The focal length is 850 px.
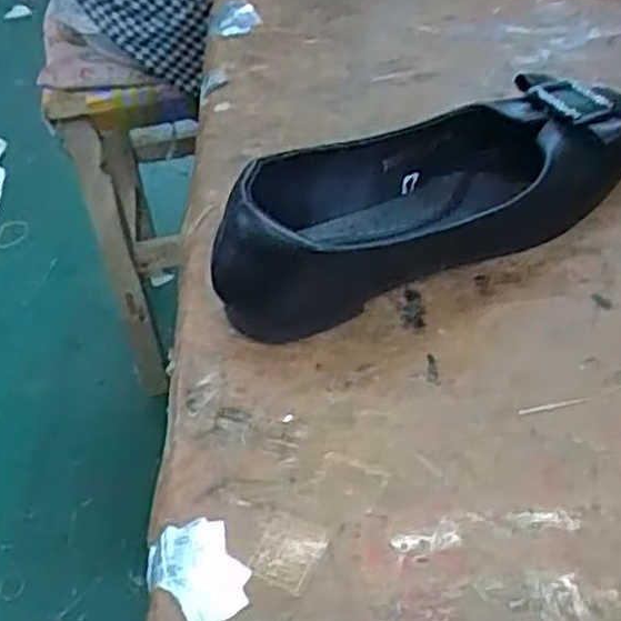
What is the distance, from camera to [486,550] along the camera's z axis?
293mm

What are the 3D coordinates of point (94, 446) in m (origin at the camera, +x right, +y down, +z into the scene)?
(-0.310, 0.195, 1.238)

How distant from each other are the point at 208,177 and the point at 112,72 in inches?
21.60

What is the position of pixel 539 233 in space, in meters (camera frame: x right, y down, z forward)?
(0.108, -0.036, 0.396)

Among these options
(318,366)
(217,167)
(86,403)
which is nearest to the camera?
(318,366)

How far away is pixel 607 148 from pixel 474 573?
0.214 m

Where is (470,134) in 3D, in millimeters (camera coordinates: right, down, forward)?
(79, -86, 415)

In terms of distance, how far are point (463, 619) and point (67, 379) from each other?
3.846 ft

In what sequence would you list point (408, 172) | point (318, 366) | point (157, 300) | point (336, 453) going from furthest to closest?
point (157, 300)
point (408, 172)
point (318, 366)
point (336, 453)

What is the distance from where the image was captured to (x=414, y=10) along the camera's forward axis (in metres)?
0.591

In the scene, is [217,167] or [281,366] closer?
[281,366]

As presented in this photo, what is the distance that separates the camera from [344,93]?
0.514m

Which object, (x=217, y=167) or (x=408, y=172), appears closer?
(x=408, y=172)

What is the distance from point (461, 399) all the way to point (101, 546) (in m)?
0.877

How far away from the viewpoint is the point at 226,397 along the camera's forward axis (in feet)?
1.163

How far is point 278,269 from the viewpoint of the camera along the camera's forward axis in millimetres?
341

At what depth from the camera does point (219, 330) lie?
0.384 m

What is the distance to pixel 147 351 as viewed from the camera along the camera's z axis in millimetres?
1362

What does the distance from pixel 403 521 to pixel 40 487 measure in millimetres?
1010

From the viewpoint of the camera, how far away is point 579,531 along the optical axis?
29.3 cm

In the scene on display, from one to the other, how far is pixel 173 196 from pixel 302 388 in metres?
1.369

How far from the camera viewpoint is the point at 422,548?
0.968ft
